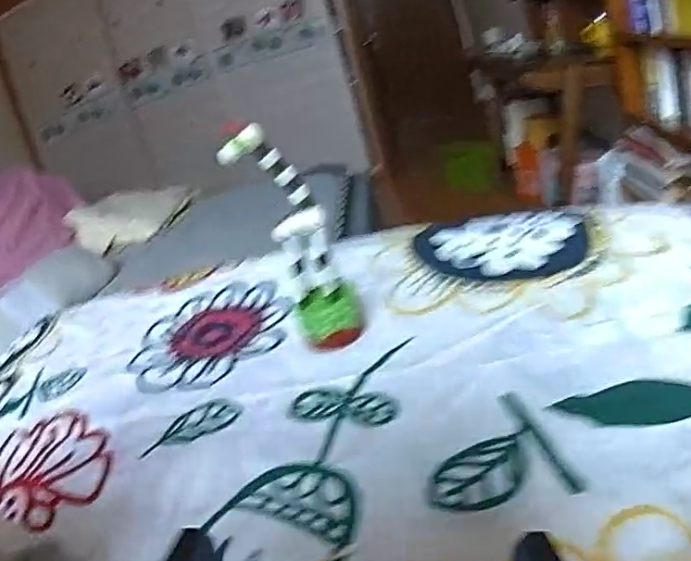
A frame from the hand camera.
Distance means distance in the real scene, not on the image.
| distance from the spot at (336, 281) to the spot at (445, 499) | 183 millimetres |
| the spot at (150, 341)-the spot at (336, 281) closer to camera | the spot at (336, 281) |
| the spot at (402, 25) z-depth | 4841 millimetres |
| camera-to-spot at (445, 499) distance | 251 millimetres |
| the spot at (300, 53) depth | 3394 millimetres |
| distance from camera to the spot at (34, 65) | 3398 millimetres |
